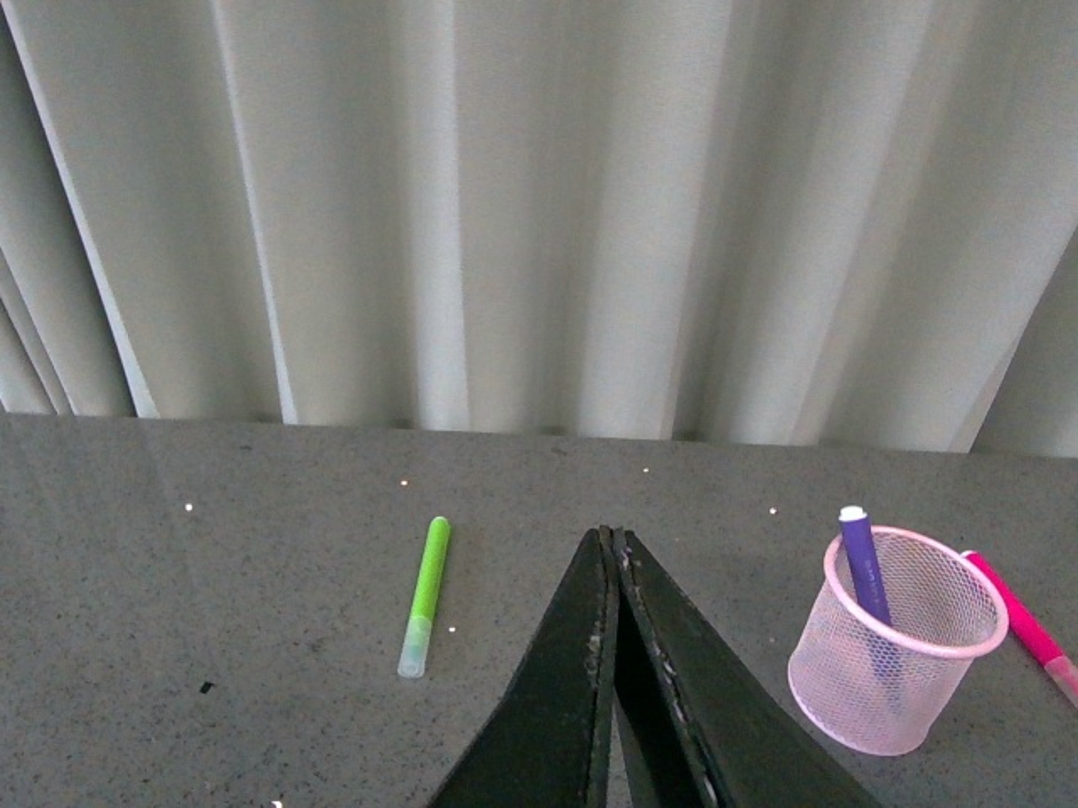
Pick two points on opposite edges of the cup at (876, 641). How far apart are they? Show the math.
Real size ≈ 12.6 cm
Opposite edges: (814, 721), (949, 549)
Apparent size = sqrt((949 - 814)^2 + (721 - 549)^2) = 219 px
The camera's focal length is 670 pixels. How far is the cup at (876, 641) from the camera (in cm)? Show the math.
Depth = focal length * real size / apparent size = 670 * 12.6 / 219 = 38.5 cm
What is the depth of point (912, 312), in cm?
60.5
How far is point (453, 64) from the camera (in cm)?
44.2
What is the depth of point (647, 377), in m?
0.601
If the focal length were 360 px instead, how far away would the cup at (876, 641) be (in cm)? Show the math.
Depth = focal length * real size / apparent size = 360 * 12.6 / 219 = 20.7 cm
